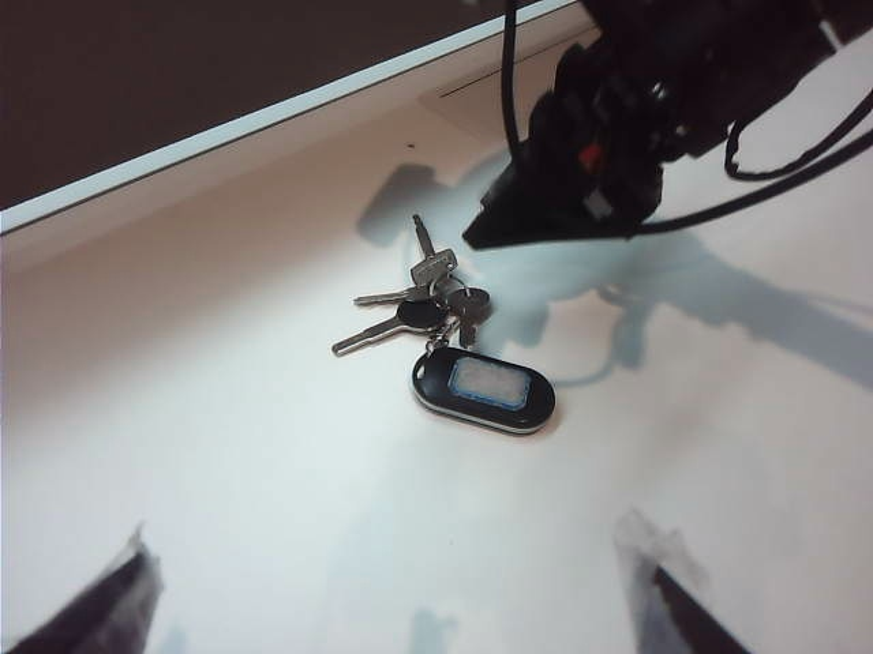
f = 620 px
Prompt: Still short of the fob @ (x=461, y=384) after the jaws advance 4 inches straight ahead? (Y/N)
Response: Y.

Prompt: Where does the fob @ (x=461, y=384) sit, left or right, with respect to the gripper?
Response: Right.

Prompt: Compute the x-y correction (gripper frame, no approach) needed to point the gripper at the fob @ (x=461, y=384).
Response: 0.6 inches to the right / 3.4 inches down.

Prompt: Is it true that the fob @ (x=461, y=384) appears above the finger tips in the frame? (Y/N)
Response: Y.

